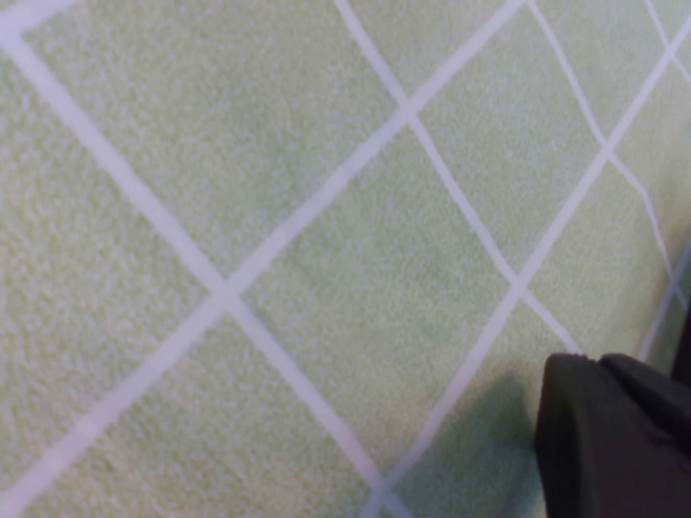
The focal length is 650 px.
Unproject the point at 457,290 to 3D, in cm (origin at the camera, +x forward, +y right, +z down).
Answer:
(11.0, 2.0, 0.4)

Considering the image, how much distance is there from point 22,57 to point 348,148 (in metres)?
0.045

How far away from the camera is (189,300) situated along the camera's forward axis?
8.0 centimetres

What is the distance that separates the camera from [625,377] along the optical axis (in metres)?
0.099

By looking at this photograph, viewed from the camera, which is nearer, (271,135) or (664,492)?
(664,492)

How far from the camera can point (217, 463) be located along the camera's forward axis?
80 mm

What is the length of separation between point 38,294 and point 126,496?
0.024m

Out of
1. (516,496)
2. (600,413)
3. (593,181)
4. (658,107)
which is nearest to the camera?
(600,413)

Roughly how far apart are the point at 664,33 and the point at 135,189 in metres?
0.150

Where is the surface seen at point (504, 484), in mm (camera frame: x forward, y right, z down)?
(111, 28, 37)

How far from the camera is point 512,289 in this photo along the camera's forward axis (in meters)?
0.119

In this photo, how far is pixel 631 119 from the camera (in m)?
0.153

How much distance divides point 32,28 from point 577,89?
109 millimetres

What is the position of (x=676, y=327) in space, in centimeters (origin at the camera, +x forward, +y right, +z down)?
(15.4, 7.8, 1.4)

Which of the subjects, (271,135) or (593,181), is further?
(593,181)

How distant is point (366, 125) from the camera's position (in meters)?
0.102

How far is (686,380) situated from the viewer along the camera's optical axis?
0.146 metres

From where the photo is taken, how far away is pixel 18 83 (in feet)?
0.232

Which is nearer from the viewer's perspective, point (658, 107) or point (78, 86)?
point (78, 86)

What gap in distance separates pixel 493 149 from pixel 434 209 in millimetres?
21

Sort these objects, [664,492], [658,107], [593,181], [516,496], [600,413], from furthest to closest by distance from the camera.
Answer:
[658,107] → [593,181] → [516,496] → [600,413] → [664,492]

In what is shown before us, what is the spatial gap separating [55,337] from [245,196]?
30 millimetres

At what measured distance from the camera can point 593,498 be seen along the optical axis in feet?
0.218
